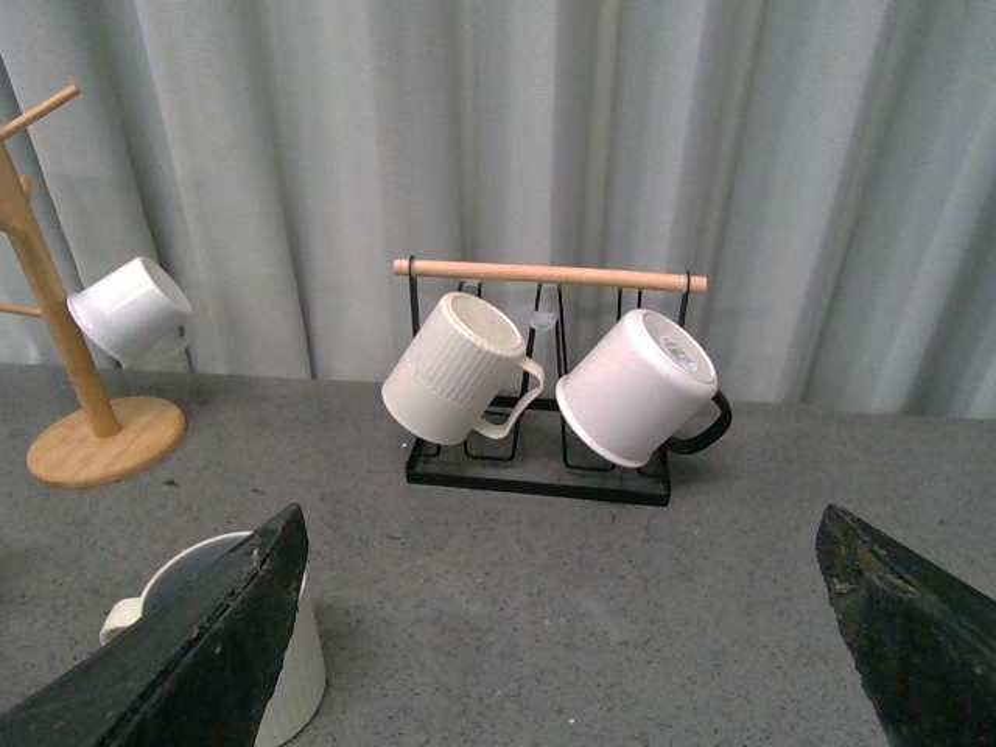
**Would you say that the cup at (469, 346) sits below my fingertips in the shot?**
No.

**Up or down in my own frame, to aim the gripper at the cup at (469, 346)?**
Down.

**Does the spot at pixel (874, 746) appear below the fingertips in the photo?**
Yes.

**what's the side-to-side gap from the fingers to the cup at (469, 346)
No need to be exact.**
3 centimetres to the left.

